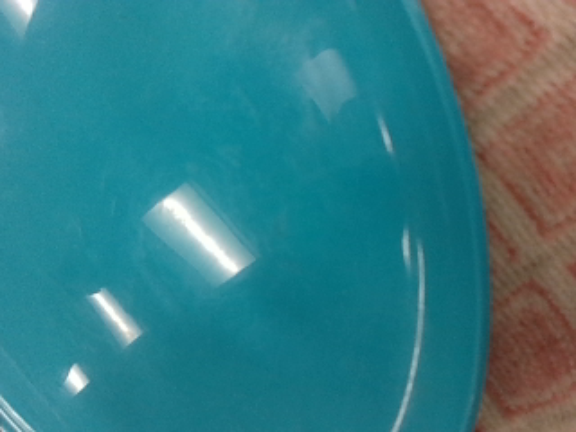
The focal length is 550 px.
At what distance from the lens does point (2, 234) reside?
130 millimetres

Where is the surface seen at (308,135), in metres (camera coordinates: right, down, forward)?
(0.002, -0.012, 0.084)

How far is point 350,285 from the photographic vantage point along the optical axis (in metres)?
0.088

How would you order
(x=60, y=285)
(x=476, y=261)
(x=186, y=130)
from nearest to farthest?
(x=476, y=261), (x=186, y=130), (x=60, y=285)

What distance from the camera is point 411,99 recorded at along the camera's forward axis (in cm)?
7.2

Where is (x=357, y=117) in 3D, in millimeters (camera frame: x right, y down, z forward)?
(9, -14, 79)

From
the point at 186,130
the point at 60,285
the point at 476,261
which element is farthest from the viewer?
the point at 60,285

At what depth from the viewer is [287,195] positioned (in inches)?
3.51

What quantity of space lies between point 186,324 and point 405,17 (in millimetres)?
72

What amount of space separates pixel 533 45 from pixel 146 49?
0.201 feet

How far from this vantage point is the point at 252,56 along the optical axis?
0.085m

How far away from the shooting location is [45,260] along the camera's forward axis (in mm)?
125

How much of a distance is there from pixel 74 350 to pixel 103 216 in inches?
1.52

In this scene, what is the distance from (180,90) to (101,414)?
0.273 feet

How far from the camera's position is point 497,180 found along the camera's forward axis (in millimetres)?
80

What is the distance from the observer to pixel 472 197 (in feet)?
0.226

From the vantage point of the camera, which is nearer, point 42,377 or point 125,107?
point 125,107

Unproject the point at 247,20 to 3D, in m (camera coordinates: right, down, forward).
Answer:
(-0.008, -0.029, 0.084)

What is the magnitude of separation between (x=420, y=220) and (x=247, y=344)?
0.144 feet

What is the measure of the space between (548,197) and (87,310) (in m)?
0.097

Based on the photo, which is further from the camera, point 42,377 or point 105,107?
point 42,377

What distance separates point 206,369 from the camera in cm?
11.1
